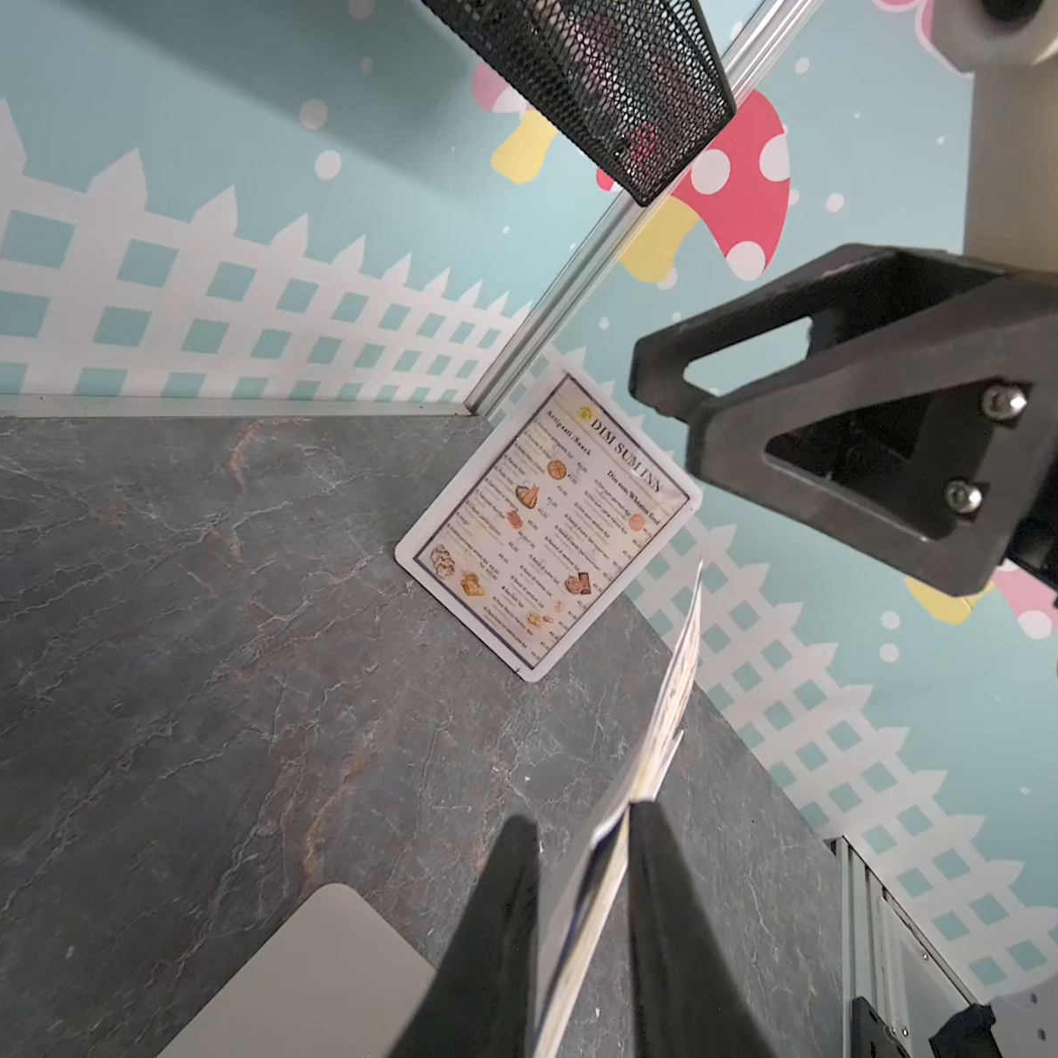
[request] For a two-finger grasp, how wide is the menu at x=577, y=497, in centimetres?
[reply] 14.3 centimetres
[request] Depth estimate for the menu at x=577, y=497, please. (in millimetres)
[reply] 499 millimetres
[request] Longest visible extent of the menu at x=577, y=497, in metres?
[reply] 0.202 metres
